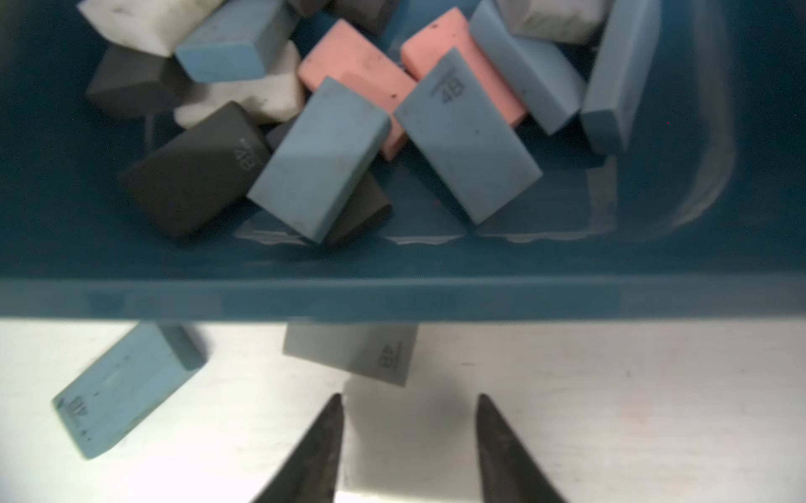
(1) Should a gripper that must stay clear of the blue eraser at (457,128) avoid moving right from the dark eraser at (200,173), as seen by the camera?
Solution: yes
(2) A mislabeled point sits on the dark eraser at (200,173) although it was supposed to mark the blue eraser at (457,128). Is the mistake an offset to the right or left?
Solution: left
